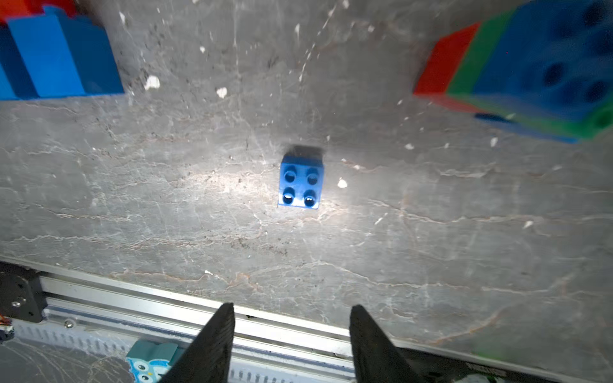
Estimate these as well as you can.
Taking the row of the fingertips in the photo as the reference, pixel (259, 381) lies below it.
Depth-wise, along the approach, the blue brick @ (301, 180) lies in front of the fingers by 81 millimetres.
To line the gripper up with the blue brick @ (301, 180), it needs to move 3 millimetres to the right.
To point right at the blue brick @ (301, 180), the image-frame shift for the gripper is up.
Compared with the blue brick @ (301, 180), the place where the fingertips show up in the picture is lower.
